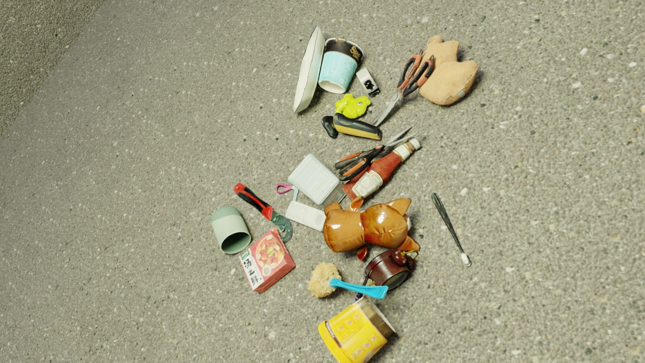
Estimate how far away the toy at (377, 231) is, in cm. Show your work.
Edges: (323, 228), (410, 228)
Actual span: about 18.9 cm
Span in pixels = 410 - 323 = 87 px
Focal length: about 460 px
Depth = focal length * actual span / span in pixels = 460 * 18.9 / 87 = 99.9 cm
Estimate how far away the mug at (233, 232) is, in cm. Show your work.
Edges: (221, 207), (239, 252)
Actual span: about 12.8 cm
Span in pixels = sqrt((239 - 221)^2 + (252 - 207)^2) = 48 px
Depth = focal length * actual span / span in pixels = 460 * 12.8 / 48 = 122.7 cm
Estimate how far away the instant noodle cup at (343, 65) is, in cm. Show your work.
Edges: (345, 39), (334, 93)
Actual span: about 14.9 cm
Span in pixels = sqrt((345 - 334)^2 + (93 - 39)^2) = 55 px
Depth = focal length * actual span / span in pixels = 460 * 14.9 / 55 = 124.6 cm
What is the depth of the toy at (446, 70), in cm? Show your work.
Edges: (439, 35), (439, 105)
Actual span: about 16.7 cm
Span in pixels = 105 - 35 = 70 px
Depth = focal length * actual span / span in pixels = 460 * 16.7 / 70 = 109.7 cm
